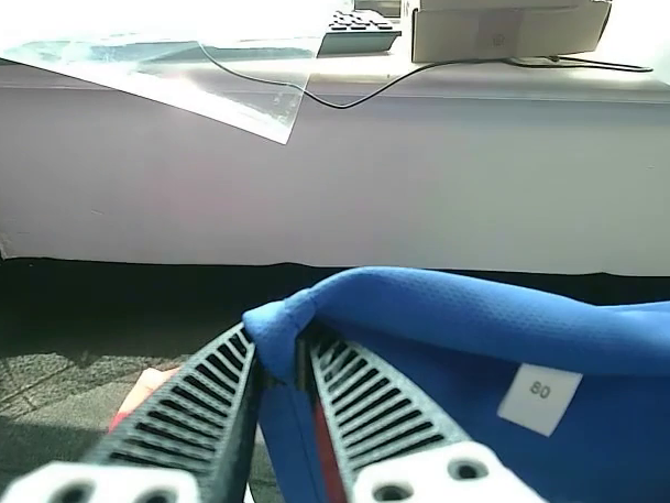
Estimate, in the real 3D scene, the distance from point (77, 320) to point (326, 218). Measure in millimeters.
~332 mm

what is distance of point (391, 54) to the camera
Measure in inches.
~20.7 in

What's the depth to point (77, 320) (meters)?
~0.617 m

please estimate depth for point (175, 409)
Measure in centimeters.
~9.2 cm

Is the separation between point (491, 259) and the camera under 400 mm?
no

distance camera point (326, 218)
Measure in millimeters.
~605 mm

